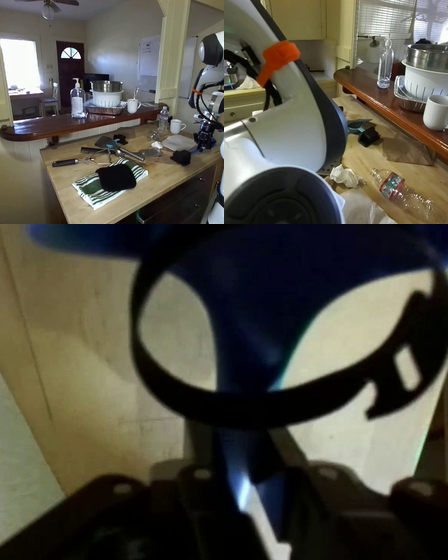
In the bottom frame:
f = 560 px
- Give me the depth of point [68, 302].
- About 15.8 centimeters.
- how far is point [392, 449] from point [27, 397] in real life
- That's roughly 13.2 centimeters.
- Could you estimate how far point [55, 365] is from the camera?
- The depth is 17.0 centimeters.
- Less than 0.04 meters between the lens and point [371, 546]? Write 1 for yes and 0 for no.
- 0
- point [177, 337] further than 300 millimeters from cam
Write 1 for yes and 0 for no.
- 0
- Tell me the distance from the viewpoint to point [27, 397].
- Roughly 17.5 centimeters from the viewpoint.
